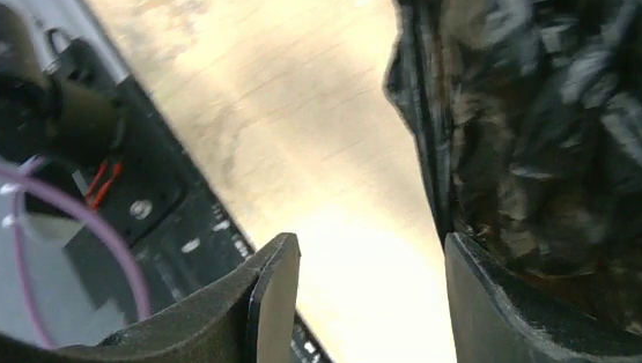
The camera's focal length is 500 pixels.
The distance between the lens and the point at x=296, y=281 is 5.7 inches.
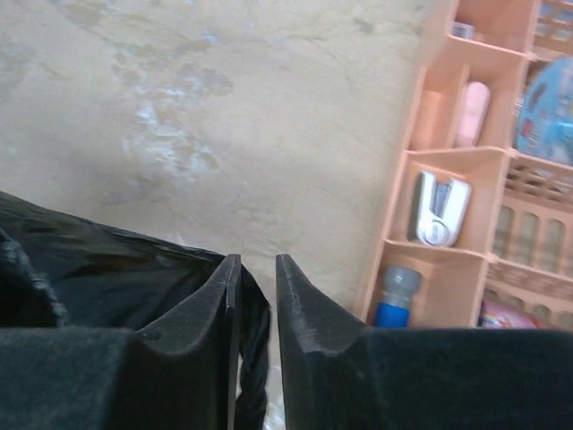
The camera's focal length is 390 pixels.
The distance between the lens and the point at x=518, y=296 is 14.0 inches.
